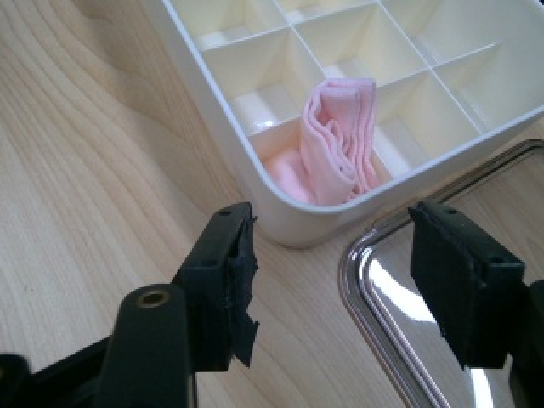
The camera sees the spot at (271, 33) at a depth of 20.9cm.
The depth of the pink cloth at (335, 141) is 17.1cm.
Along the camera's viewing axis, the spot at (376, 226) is 21.9cm out.
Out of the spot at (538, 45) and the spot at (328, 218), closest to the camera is the spot at (328, 218).
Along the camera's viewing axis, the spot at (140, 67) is 25.2cm out.
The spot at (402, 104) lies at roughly 23.8cm from the camera.
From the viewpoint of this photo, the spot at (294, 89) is 24.1cm away.
